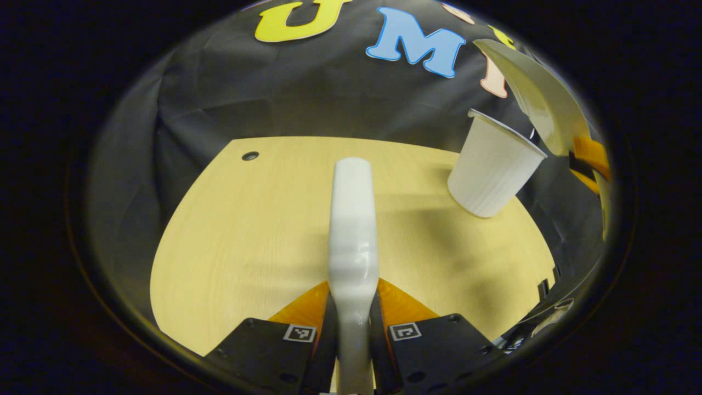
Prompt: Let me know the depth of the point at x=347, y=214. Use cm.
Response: 13.1

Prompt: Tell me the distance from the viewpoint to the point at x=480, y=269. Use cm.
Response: 26.2

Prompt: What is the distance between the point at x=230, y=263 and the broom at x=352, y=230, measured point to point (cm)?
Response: 24.5

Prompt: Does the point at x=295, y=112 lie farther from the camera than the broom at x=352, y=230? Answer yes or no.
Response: yes

